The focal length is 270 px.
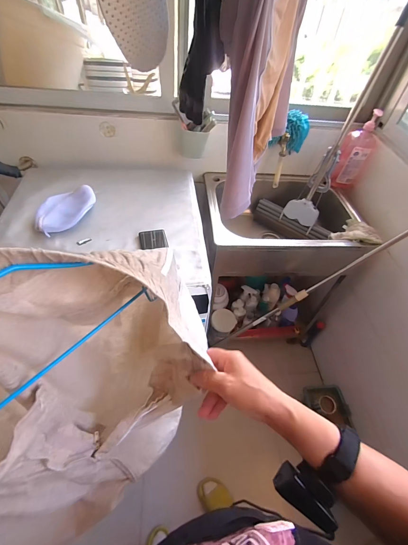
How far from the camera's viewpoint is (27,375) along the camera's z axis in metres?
0.228

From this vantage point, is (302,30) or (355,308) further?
(302,30)

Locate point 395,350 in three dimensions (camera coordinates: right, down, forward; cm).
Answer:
(73.0, 29.7, 101.2)

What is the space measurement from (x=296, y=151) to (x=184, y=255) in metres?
0.705

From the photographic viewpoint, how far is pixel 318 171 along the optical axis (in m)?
1.035

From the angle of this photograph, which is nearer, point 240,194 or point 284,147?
point 240,194

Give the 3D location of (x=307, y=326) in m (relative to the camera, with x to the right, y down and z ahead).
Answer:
(0.540, 0.280, 1.383)

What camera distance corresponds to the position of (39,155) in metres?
1.026

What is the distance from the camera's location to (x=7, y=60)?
0.897 metres

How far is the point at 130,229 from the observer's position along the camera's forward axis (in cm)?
77.6

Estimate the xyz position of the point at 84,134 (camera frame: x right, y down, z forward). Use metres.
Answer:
(-0.435, -0.498, 0.967)

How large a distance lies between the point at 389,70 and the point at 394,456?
1.461 metres

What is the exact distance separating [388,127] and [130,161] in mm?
966

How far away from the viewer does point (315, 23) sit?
50.79 inches

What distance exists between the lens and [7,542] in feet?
0.989

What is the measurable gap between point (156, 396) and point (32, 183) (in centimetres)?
80.6

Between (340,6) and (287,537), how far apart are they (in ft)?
6.089

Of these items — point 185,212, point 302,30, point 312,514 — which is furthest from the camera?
point 302,30

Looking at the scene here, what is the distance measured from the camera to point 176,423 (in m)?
0.471

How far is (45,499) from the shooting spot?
0.944ft

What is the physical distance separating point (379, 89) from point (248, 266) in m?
0.827

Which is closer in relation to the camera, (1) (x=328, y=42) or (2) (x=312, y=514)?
(2) (x=312, y=514)

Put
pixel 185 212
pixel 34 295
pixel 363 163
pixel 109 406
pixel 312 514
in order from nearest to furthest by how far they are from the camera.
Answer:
pixel 34 295
pixel 312 514
pixel 109 406
pixel 185 212
pixel 363 163
